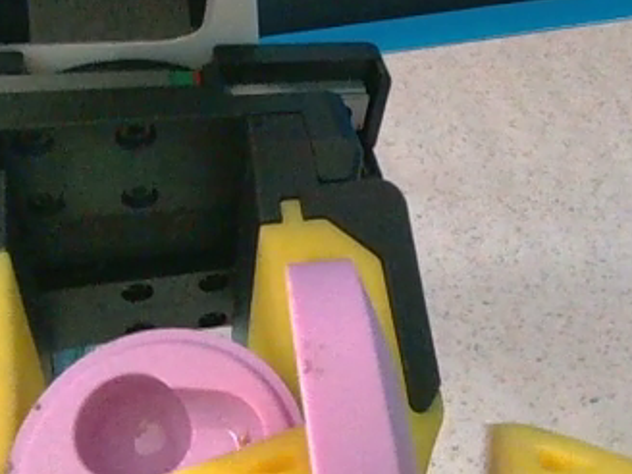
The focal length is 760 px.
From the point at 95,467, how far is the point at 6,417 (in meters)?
0.01

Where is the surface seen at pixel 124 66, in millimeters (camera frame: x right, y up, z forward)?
(-34, 31, 139)

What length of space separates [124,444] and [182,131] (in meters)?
0.05

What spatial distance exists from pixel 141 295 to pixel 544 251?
42.2cm

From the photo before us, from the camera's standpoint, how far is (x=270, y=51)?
146 millimetres

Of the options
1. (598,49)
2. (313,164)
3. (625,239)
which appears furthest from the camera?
(598,49)

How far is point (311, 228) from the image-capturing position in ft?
0.41

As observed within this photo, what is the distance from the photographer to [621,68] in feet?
2.20

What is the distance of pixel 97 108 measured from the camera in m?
0.13

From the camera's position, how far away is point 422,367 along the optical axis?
12.1 cm

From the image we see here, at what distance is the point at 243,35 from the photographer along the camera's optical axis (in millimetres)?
144

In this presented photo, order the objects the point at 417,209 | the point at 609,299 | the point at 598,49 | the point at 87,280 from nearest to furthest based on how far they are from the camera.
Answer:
the point at 87,280 → the point at 609,299 → the point at 417,209 → the point at 598,49

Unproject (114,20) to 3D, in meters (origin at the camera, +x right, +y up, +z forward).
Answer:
(-0.027, 0.029, 0.103)

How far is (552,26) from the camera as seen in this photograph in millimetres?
748

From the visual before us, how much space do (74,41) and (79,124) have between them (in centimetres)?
2.1

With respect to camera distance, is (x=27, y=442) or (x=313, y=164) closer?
(x=27, y=442)

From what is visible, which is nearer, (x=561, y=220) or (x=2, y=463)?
(x=2, y=463)

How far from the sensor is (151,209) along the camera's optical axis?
144 mm

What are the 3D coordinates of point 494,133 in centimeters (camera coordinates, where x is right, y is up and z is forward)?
(15.1, 8.7, 62.4)

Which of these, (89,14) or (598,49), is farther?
(598,49)

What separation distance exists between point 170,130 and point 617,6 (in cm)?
76.2

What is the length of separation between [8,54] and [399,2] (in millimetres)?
684

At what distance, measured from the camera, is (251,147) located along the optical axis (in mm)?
131
